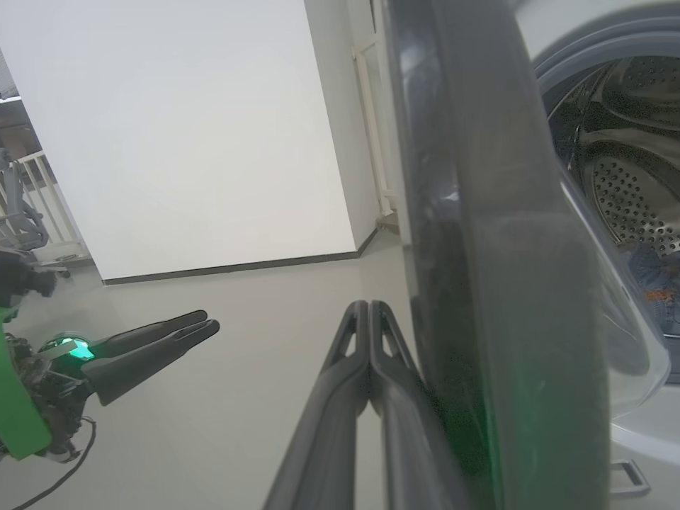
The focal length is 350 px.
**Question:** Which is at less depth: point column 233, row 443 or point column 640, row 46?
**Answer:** point column 640, row 46

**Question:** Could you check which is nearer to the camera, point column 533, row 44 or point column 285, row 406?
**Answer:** point column 533, row 44

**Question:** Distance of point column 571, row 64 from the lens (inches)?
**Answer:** about 12.9 inches

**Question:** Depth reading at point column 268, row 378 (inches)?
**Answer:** about 40.8 inches

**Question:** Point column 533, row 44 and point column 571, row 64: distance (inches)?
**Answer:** about 2.0 inches

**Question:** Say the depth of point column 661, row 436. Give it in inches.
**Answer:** about 13.0 inches

